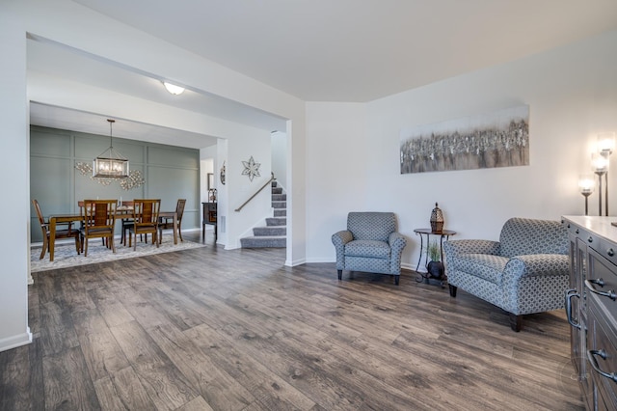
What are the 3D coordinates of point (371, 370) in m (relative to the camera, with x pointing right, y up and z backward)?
(0.39, -1.02, -1.55)

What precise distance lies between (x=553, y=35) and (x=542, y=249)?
2067 millimetres

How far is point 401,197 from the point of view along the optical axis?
151 inches

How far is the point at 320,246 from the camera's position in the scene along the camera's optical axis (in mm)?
4258

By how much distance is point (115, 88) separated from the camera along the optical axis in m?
3.69

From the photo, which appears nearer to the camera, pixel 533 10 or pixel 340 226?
pixel 533 10

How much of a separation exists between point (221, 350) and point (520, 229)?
2.99 meters

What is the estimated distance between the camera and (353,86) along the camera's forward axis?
11.8 ft

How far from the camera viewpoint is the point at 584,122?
2.54 m

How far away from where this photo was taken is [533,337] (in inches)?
75.9

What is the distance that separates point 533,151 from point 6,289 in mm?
4891

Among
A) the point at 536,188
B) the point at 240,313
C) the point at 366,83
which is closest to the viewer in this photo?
the point at 240,313

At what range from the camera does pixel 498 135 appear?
2.97m

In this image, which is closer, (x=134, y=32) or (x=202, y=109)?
(x=134, y=32)

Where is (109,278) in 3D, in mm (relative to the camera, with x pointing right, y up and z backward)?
(-2662, -973, -3367)

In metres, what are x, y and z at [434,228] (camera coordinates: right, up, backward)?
(1.61, -0.29, -3.21)

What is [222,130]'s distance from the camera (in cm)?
536

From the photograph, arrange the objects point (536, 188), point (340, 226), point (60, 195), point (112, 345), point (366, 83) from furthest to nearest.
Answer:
point (60, 195), point (340, 226), point (366, 83), point (536, 188), point (112, 345)

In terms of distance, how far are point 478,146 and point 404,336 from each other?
2.51 metres

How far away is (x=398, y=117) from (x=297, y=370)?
3.60 metres

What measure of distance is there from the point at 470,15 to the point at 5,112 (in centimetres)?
368

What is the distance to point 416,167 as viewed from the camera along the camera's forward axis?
3619 mm
